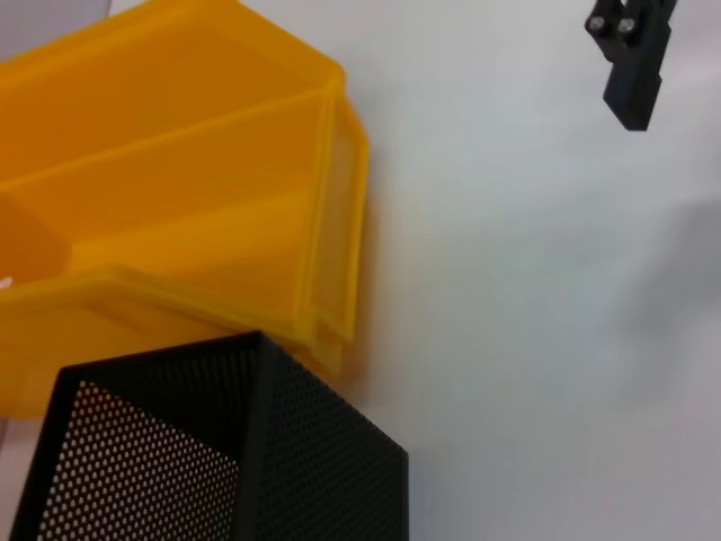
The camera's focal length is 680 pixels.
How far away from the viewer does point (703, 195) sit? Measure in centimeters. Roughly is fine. About 27 centimeters.
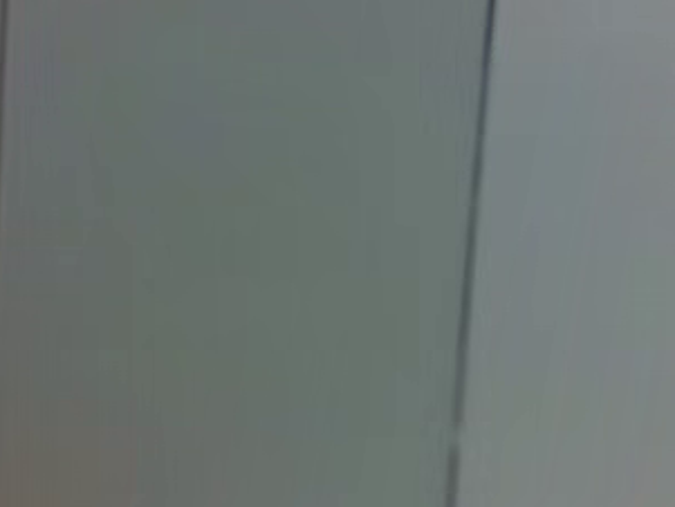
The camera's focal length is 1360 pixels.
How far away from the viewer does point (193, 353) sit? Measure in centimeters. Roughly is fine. About 51 centimeters.
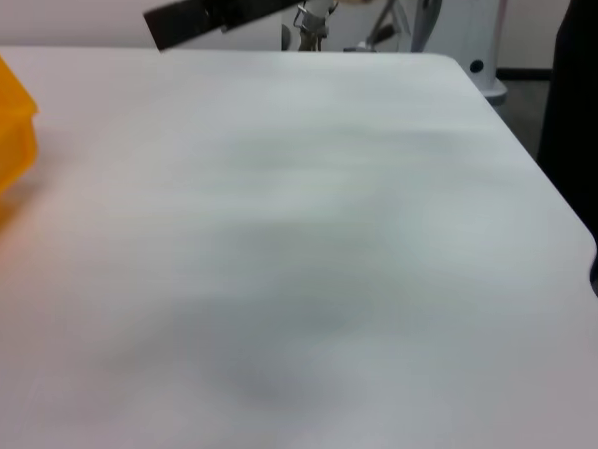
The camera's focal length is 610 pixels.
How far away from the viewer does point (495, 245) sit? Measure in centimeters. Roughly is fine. About 38 centimeters.
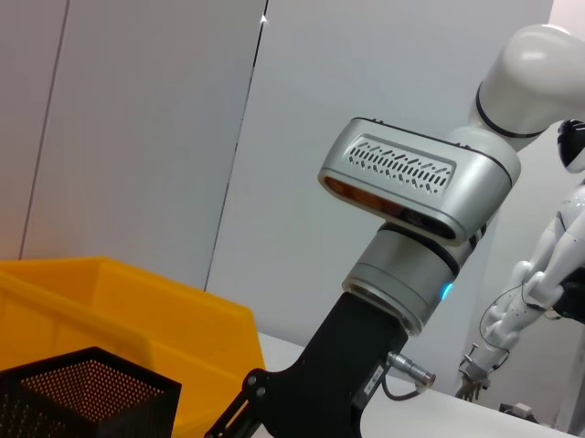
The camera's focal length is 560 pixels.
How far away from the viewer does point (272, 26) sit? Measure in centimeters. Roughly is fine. About 84 centimeters.
